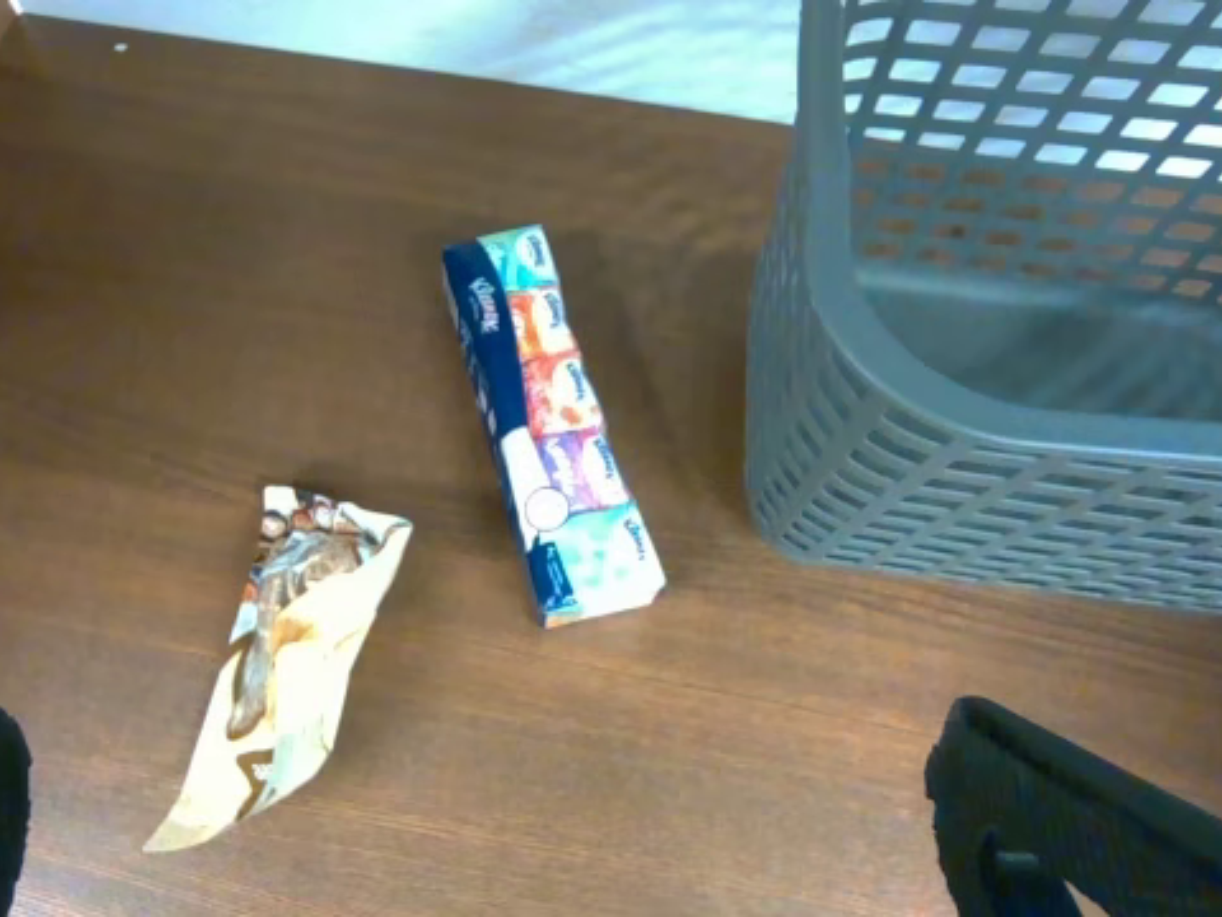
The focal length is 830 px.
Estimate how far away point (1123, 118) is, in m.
0.47
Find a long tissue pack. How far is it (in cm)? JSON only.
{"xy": [551, 421], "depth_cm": 51.0}
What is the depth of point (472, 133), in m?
0.69
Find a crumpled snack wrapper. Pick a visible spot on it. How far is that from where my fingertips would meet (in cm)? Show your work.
Where the fingertips would meet: at (511, 753), depth: about 9.5 cm
Crumpled snack wrapper: at (296, 661), depth: about 44.5 cm
Forward = object depth - fingertip depth = 44.5 - 9.5 = 35.0 cm
Right of the fingertips: about -12.0 cm
Down from the fingertips: about 7.4 cm
Straight-line distance = sqrt(forward^2 + right^2 + down^2) = sqrt(35.0^2 + (-12.0)^2 + 7.4^2) = 37.7 cm
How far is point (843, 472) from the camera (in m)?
0.37
